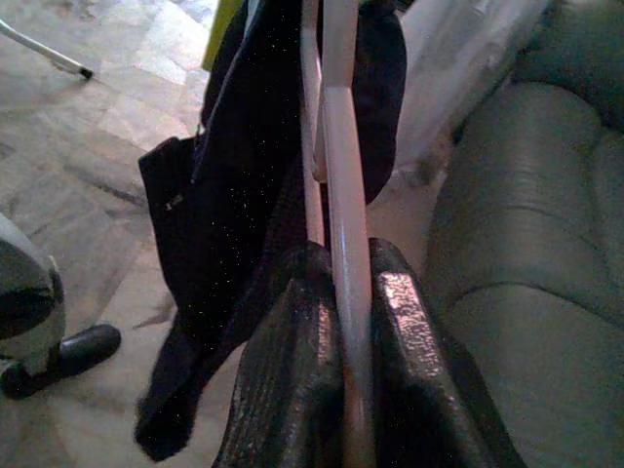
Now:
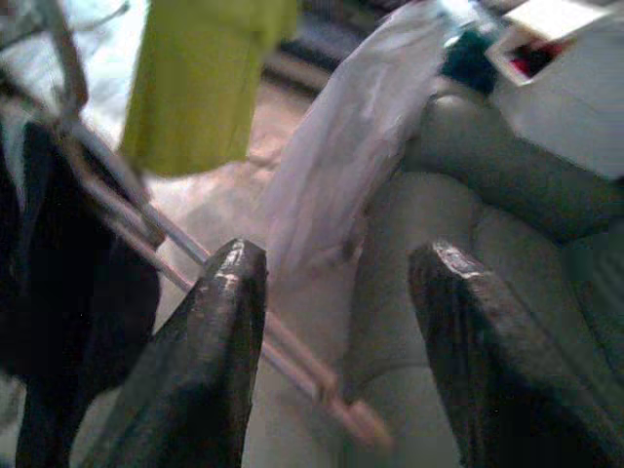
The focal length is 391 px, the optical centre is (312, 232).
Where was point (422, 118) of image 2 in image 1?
[545, 20]
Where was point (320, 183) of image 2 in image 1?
[416, 92]
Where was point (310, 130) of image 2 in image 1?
[416, 26]
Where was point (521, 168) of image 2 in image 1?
out of view
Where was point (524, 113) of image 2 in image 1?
out of view
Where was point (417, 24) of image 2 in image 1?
out of view
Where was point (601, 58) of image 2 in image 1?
out of view
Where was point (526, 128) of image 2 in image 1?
out of view
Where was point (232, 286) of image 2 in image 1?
on the gripper
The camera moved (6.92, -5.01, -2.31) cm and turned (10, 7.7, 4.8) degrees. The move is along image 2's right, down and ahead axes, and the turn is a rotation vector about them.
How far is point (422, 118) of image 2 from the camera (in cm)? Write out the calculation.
Same point in image 1: (545, 20)
Lens distortion: small
With the camera's turn undone = (545, 20) rotated by (-10, -7.7, -4.8) degrees = (452, 97)
Shift in x = 452 − 422 = 30 px
Pixels from centre = 452 − 312 = 140 px
Depth = (focal length × move right − pixels from centre × move ahead) ÷ shift = (391 × 6.92 − 140 × (-2.31)) ÷ 30 = (2705.72 − (-323.4)) ÷ 30 = 3029.12 ÷ 30 = 101.0 cm
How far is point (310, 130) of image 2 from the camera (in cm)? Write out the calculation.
Same point in image 1: (416, 26)
Lens distortion: small
With the camera's turn undone = (416, 26) rotated by (-10, -7.7, -4.8) degrees = (343, 105)
Shift in x = 343 − 310 = 33 px
Pixels from centre = 343 − 312 = 31 px
Depth = (focal length × move right − pixels from centre × move ahead) ÷ shift = (391 × 6.92 − 31 × (-2.31)) ÷ 33 = (2705.72 − (-71.61)) ÷ 33 = 2777.33 ÷ 33 = 84.2 cm
